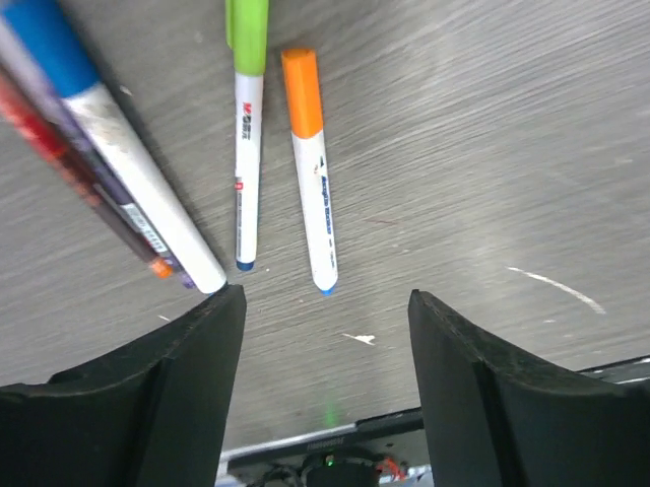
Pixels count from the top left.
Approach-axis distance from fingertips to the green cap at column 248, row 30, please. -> 2.5 inches
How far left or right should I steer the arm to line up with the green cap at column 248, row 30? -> 1.0 inches left
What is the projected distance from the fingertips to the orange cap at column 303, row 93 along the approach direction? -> 2.4 inches
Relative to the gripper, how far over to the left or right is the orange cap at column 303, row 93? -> 0.3 inches left
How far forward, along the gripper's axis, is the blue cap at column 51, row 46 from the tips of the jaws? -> 2.3 inches
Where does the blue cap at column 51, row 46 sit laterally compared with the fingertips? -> 3.5 inches left
